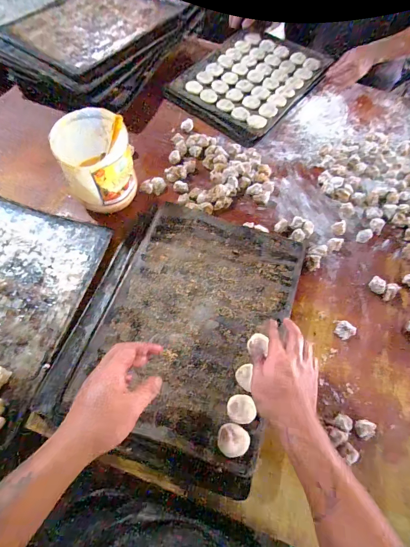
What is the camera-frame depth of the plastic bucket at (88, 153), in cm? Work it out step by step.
Edge pixels: (94, 107), (94, 212)
Physical size parallel to the image plane ≈ 22.7 cm
Size in the image = 212 - 107 = 105 px
Focal length ≈ 300 px
Depth = focal length × physical size / size in the image = 300 × 22.7 / 105 = 64.9 cm
